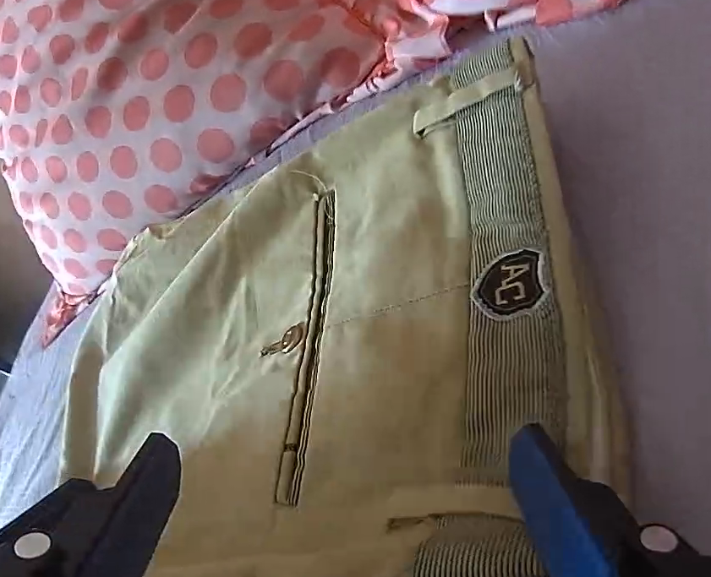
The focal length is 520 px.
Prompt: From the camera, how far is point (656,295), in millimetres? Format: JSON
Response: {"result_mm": 136}

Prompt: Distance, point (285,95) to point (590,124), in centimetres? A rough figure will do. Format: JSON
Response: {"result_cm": 21}

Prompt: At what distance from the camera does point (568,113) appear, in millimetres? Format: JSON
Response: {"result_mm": 200}

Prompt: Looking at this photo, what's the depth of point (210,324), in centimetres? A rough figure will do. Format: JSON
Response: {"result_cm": 24}

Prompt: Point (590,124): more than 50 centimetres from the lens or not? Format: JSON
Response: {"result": false}

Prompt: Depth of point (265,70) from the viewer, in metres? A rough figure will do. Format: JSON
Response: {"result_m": 0.33}

